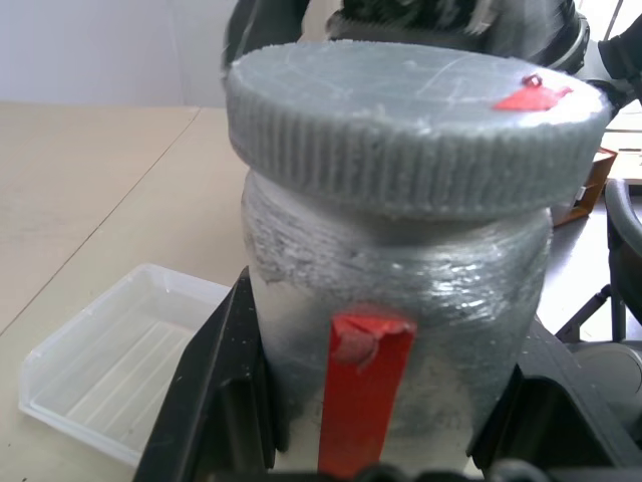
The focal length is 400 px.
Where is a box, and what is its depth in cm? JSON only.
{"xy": [120, 371], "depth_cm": 24.8}
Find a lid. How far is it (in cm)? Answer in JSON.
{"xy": [416, 127], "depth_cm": 4.7}
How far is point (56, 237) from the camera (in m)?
0.370
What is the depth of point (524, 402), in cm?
6.1
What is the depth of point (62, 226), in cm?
38.5
